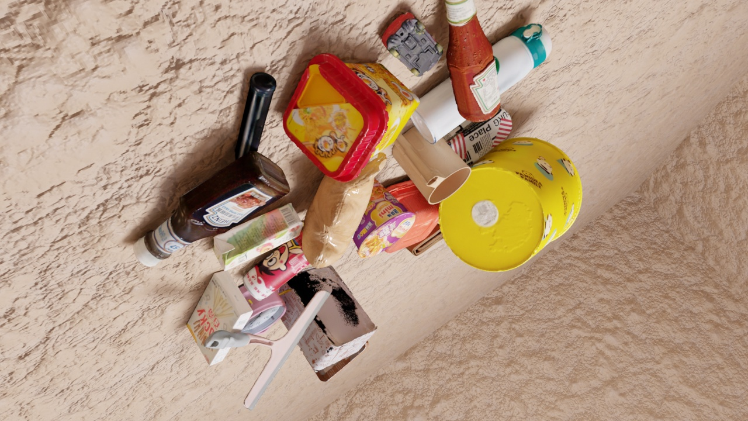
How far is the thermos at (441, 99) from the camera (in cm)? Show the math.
Edges: (417, 129), (547, 32)
True size across the view ≈ 23.6 cm
Size in the image = √((547 − 417)² + (129 − 32)²) = 162 px
Focal length ≈ 540 px
Distance = focal length × true size ÷ size in the image = 540 × 23.6 ÷ 162 = 78.7 cm
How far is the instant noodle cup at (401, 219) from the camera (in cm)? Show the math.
Edges: (360, 221), (438, 221)
True size across the view ≈ 14.9 cm
Size in the image = 438 − 360 = 78 px
Distance = focal length × true size ÷ size in the image = 540 × 14.9 ÷ 78 = 103.2 cm
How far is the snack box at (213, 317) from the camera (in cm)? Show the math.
Edges: (226, 271), (209, 365)
True size across the view ≈ 15.3 cm
Size in the image = √((226 − 209)² + (365 − 271)²) = 96 px
Distance = focal length × true size ÷ size in the image = 540 × 15.3 ÷ 96 = 86.1 cm
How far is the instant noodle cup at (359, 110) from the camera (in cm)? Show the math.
Edges: (384, 66), (304, 154)
True size across the view ≈ 13.6 cm
Size in the image = √((384 − 304)² + (154 − 66)²) = 119 px
Distance = focal length × true size ÷ size in the image = 540 × 13.6 ÷ 119 = 61.7 cm
